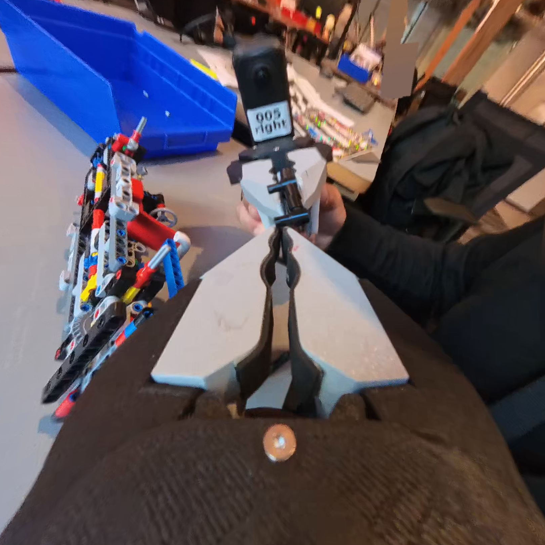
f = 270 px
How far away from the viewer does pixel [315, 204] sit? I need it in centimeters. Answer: 18.9
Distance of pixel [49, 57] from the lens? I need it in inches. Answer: 13.4
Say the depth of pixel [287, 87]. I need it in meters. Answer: 0.233
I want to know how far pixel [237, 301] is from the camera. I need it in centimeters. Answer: 8.8
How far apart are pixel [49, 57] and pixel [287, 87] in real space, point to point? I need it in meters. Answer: 0.339
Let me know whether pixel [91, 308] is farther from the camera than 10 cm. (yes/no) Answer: yes
